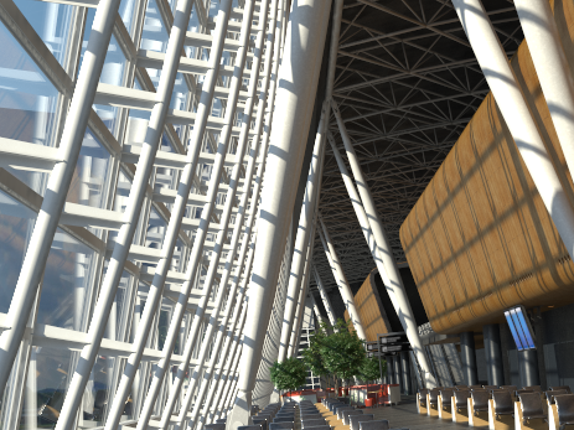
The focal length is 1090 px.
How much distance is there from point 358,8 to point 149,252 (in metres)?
36.1

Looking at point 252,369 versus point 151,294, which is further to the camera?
point 252,369

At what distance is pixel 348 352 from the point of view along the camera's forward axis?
170 ft

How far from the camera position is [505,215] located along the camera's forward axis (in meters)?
28.3

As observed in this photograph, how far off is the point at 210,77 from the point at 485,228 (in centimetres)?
1955

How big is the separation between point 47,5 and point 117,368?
6875 mm

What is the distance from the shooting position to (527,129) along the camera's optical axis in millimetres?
22260

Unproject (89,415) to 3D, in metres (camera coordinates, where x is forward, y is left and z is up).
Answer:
(13.40, 2.44, -2.48)

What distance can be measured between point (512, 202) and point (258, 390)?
32738 millimetres

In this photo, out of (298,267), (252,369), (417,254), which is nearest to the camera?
(252,369)

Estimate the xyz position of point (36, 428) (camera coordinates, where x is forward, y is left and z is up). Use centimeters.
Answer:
(1069, 248, -210)

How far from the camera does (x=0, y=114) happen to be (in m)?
8.30

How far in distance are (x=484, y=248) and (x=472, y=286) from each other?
392 centimetres

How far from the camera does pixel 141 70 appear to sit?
1332 cm

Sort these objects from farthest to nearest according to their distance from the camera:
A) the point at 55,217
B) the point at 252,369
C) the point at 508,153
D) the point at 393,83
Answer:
the point at 393,83 → the point at 508,153 → the point at 252,369 → the point at 55,217

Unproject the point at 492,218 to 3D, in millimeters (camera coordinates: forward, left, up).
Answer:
(29822, -5602, -113)

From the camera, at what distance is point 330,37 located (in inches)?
1721

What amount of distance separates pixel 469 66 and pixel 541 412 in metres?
40.0

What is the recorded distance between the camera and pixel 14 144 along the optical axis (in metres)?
7.25

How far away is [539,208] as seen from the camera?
24877mm

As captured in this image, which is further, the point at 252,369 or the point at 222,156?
the point at 252,369

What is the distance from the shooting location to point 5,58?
8.25 meters

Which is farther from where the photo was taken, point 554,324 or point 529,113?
point 554,324
